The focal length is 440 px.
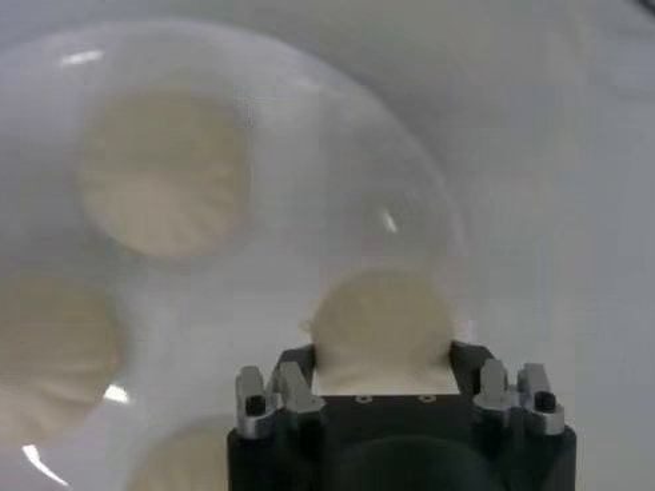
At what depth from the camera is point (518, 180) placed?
0.976 feet

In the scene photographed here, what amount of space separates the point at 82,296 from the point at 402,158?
18.6cm

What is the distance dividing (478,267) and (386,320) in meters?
0.103

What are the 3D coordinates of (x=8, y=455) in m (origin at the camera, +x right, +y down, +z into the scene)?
(-0.157, 0.104, 0.227)

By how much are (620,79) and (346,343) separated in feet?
0.951

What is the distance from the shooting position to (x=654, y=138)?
32.3 cm

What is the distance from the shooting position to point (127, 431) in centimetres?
24.2

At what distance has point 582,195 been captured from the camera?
31.1cm

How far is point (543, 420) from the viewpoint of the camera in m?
0.142

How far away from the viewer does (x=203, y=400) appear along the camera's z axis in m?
0.251

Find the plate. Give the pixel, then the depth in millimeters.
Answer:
(295,200), 256 millimeters

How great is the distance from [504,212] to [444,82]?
9.7 centimetres

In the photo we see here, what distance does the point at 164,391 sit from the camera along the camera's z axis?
9.69 inches

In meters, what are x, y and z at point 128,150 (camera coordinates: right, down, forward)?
(-0.100, -0.048, 0.232)

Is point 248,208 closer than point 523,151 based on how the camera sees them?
Yes

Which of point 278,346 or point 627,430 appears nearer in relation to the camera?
point 278,346

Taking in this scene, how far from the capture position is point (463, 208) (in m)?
0.289
